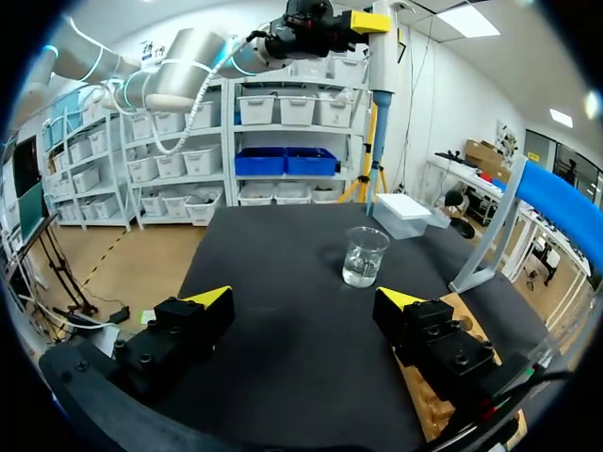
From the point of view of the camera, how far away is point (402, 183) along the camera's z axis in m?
2.391

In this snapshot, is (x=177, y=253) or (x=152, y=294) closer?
(x=152, y=294)

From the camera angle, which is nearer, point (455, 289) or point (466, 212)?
point (455, 289)

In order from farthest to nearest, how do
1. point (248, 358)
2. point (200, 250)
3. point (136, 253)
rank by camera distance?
1. point (136, 253)
2. point (200, 250)
3. point (248, 358)

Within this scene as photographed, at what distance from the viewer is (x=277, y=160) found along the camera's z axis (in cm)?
153.2

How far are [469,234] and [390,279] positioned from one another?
156.0cm

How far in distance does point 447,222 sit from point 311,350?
488 millimetres

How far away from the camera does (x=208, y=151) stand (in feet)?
4.823

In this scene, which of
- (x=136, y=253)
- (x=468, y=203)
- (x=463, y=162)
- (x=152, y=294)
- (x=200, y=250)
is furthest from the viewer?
(x=468, y=203)

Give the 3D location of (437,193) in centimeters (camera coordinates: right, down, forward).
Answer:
(195.6, -39.1, 246.5)

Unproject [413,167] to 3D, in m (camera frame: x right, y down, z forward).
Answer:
(1.452, -0.713, 2.344)

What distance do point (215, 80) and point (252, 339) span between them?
5.646 ft

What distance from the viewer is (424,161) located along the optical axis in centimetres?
233.2

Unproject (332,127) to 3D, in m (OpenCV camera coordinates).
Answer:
(0.216, -0.755, 1.497)

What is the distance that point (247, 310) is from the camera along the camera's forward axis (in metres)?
0.254

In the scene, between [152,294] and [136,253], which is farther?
[136,253]

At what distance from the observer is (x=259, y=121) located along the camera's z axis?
140.5 centimetres

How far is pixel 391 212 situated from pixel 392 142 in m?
2.131

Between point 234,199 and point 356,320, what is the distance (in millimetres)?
1664

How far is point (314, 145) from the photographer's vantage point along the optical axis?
6.904 ft

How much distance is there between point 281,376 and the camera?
0.172m

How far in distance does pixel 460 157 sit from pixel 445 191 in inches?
26.41

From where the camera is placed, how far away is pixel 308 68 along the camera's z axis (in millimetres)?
1274
